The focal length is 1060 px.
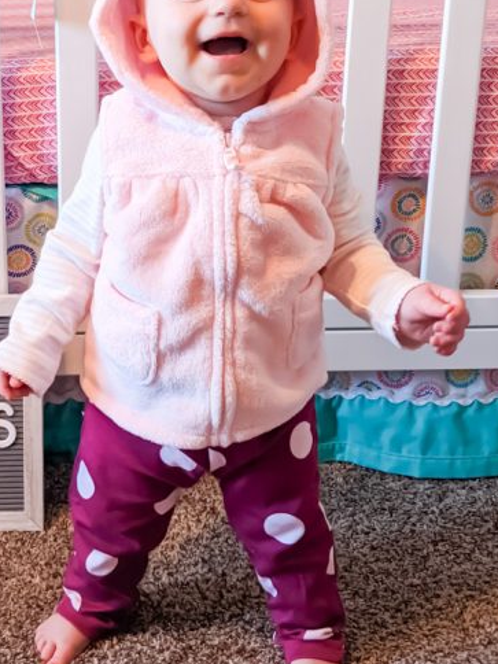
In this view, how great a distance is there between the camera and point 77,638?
92 cm

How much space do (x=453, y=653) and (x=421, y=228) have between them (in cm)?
42

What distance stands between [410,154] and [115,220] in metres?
0.39

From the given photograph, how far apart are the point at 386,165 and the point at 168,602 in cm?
48

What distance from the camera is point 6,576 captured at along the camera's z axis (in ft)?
3.35

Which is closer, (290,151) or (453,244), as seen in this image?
(290,151)

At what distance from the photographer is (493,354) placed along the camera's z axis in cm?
118

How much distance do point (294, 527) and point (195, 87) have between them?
1.23 ft

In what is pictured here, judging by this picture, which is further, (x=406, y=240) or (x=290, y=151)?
(x=406, y=240)

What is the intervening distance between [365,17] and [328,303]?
304mm

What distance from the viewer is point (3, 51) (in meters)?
1.08

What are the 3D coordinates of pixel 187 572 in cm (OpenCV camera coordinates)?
(-6, 23, 104)

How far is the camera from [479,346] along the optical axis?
1.17 metres

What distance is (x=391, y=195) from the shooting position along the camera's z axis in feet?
3.69

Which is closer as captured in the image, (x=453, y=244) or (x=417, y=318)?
(x=417, y=318)

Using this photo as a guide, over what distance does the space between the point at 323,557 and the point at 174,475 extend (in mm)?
146

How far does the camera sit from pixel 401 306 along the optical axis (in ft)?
2.80

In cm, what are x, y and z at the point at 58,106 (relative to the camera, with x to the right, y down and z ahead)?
(-18, -22, 99)

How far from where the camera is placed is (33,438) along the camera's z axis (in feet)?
3.57

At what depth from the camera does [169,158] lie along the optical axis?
0.81m

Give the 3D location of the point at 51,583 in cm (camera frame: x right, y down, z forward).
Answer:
(-19, 24, 101)
